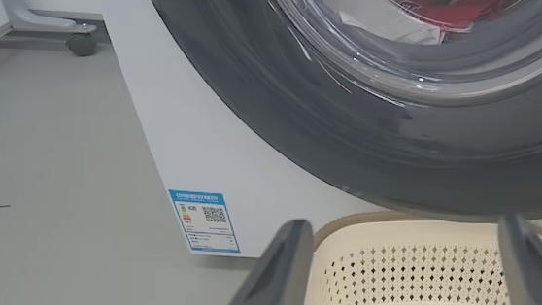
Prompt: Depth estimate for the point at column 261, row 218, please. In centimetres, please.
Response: 48.9 centimeters

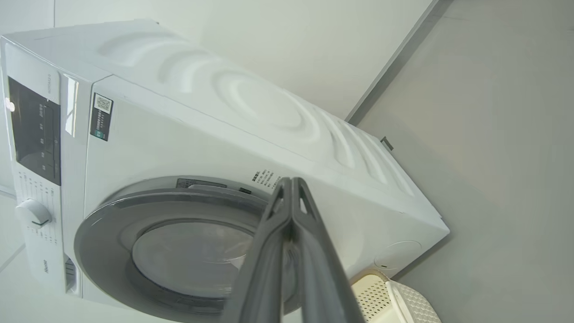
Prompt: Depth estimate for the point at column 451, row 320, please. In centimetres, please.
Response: 38.9 centimeters

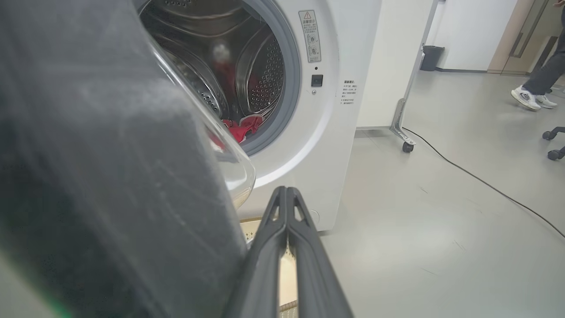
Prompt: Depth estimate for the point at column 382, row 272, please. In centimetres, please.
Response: 49.7 centimeters

